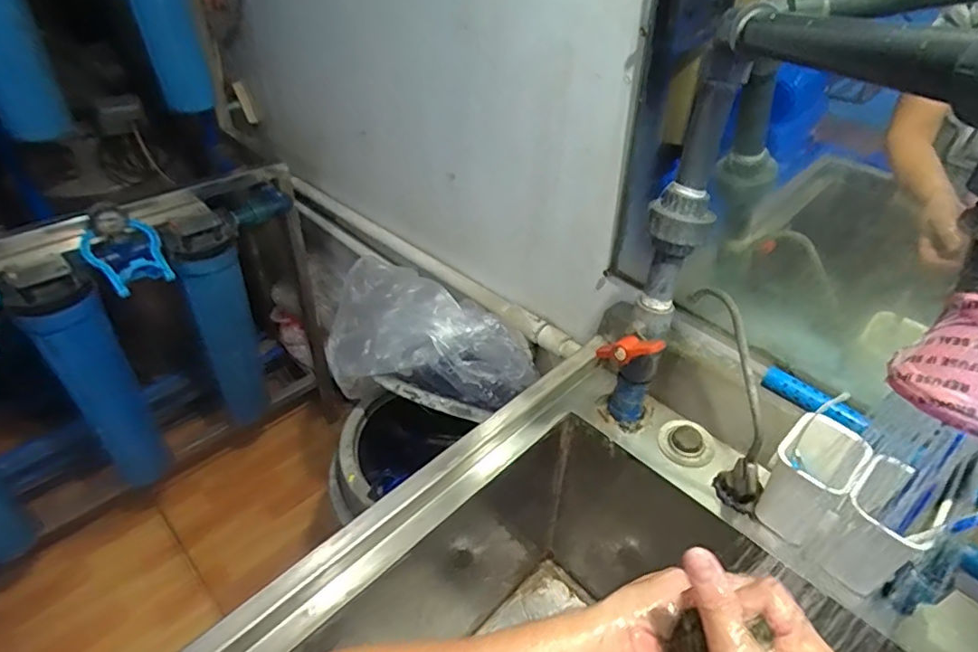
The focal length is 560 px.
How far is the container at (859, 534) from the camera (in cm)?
54.9
